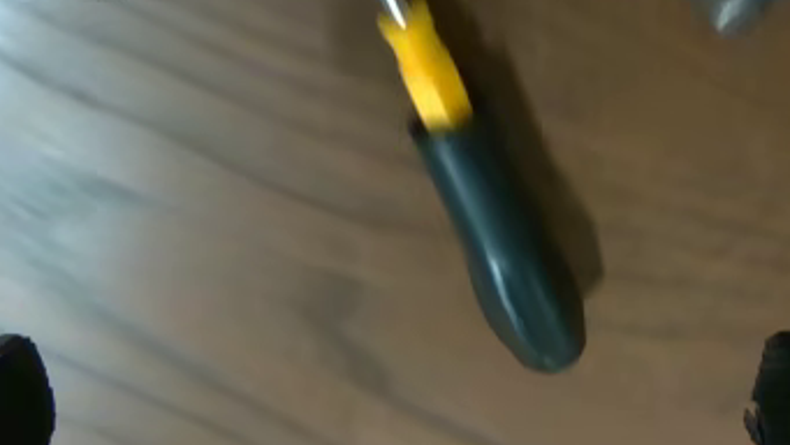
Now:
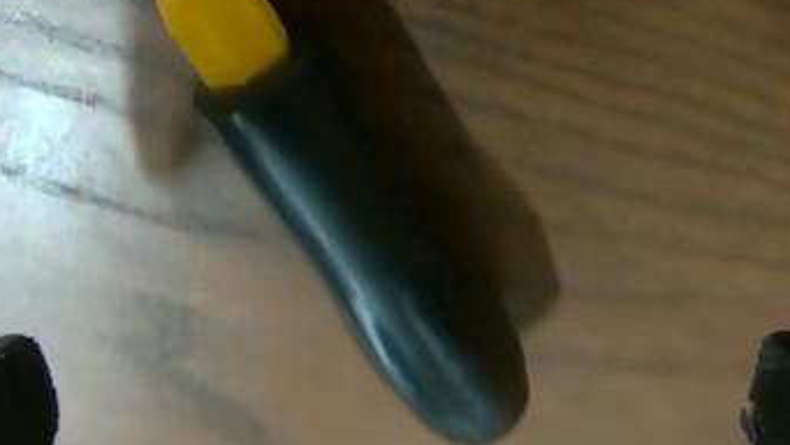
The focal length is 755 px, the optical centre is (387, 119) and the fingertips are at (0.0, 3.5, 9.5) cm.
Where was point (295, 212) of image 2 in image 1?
[462, 205]
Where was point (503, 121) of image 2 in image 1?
[578, 156]
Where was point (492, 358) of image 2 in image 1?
[571, 309]
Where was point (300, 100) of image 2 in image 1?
[477, 138]
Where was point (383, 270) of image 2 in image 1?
[512, 244]
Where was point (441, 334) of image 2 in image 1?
[544, 288]
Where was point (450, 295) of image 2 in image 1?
[548, 263]
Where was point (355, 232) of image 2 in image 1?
[498, 219]
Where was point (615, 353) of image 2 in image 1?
[638, 321]
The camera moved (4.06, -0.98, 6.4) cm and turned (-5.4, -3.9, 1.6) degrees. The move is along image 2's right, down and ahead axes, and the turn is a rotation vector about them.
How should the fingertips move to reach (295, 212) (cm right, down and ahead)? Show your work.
Same point in image 1: (462, 205)
Lens distortion: small
Without the rotation = (462, 205) rotated by (5.4, 3.9, -1.6) degrees = (515, 131)
Disparity in x = 515 - 295 = 220 px
Pixels from centre = 515 - 387 = 128 px
Depth = (focal length * move right - pixels from centre * move ahead) / disparity = (755 * 4.06 - 128 * 6.4) / 220 = (3065.3 - 819.2) / 220 = 2246.1 / 220 = 10.2 cm
Right of the camera = (x - centre x) * depth / focal length = (295 - 387) * 10.2 / 755 = -1.2 cm
Down from the camera = (y - centre y) * depth / focal length = (212 - 119) * 10.2 / 755 = 1.3 cm
Offset = (right, down, depth) - fingertips = (-1.2, 1.3, 10.2) - (0.0, 3.5, 9.5) = (-1.2, -2.2, 0.7) cm
Between the fingers? no
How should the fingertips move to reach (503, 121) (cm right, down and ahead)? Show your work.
Same point in image 1: (578, 156)
Lens distortion: small
Without the rotation = (578, 156) rotated by (5.4, 3.9, -1.6) degrees = (634, 79)
Disparity in x = 634 - 503 = 131 px
Pixels from centre = 634 - 387 = 247 px
Depth = (focal length * move right - pixels from centre * move ahead) / disparity = (755 * 4.06 - 247 * 6.4) / 131 = (3065.3 - 1580.8) / 131 = 1484.5 / 131 = 11.3 cm
Right of the camera = (x - centre x) * depth / focal length = (503 - 387) * 11.3 / 755 = 1.7 cm
Down from the camera = (y - centre y) * depth / focal length = (121 - 119) * 11.3 / 755 = 0.0 cm
Offset = (right, down, depth) - fingertips = (1.7, 0.0, 11.3) - (0.0, 3.5, 9.5) = (1.7, -3.5, 1.8) cm
Between the fingers? no
